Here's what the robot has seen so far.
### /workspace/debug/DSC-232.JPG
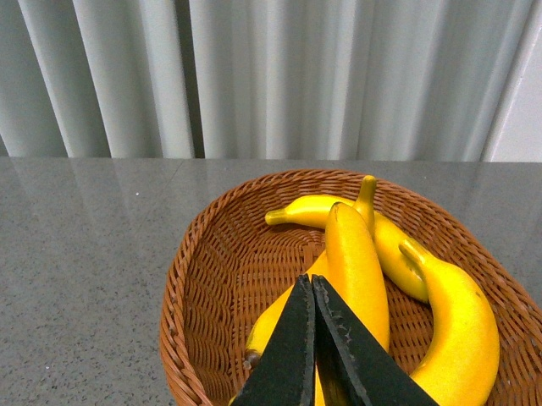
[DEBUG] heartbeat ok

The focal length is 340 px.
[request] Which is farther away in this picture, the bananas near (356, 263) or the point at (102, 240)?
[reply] the point at (102, 240)
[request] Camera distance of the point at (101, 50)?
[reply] 53.6 cm
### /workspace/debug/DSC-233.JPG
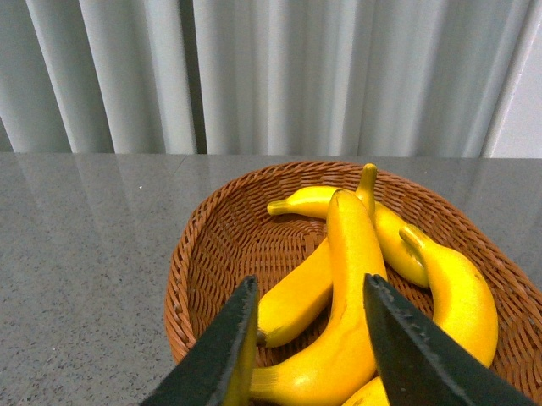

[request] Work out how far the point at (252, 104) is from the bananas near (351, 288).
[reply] 46.3 cm
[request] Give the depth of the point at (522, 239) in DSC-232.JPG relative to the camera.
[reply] 41.0 cm
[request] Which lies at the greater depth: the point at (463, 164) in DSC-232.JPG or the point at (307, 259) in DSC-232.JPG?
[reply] the point at (463, 164) in DSC-232.JPG
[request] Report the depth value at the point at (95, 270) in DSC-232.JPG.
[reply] 35.4 cm
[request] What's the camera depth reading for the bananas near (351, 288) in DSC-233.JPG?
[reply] 23.0 cm
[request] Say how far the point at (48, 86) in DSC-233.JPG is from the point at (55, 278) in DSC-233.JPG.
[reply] 43.8 cm
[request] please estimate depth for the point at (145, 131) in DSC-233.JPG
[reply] 64.7 cm
